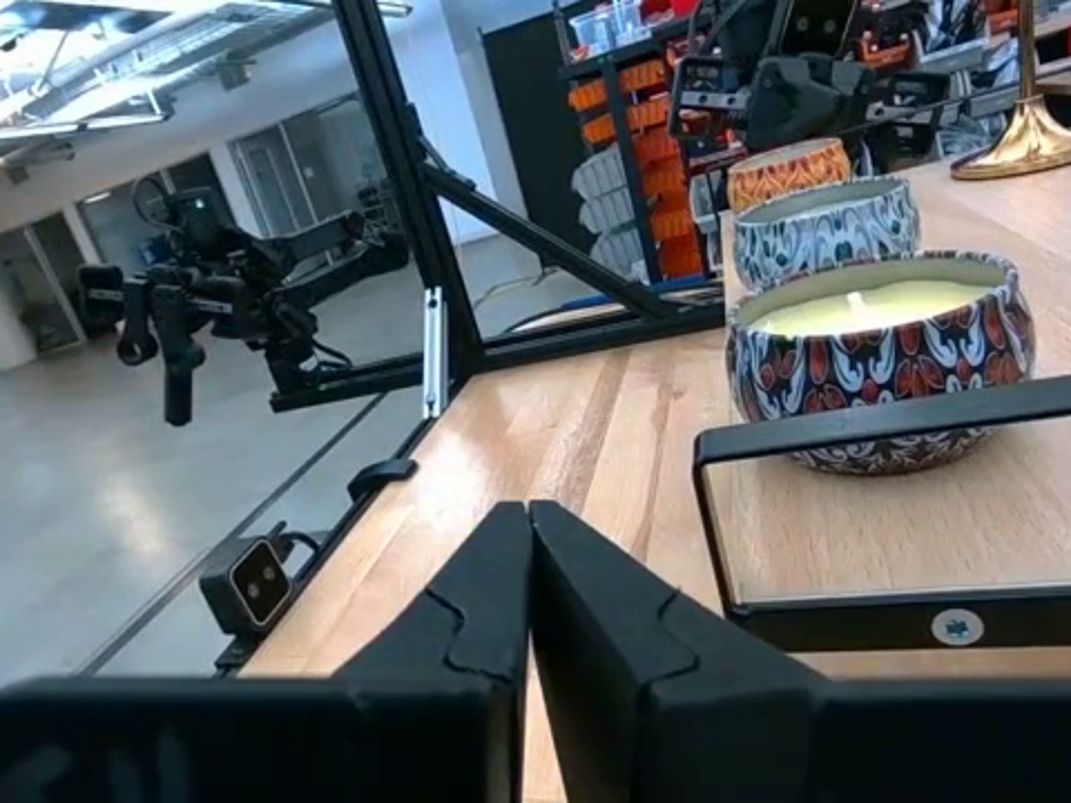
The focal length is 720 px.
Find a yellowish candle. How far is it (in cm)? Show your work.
Location: (900, 302)
Edge pixels: (763, 331), (983, 286)
Span in the image = √((983 - 763)² + (331 - 286)²) = 225 px
True span ≈ 4.9 cm
Distance from the camera = focal length × true span / span in the image = 720 × 4.9 / 225 = 15.7 cm
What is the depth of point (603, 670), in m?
0.067
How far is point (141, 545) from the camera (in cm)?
315.6
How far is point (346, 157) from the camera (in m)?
5.626
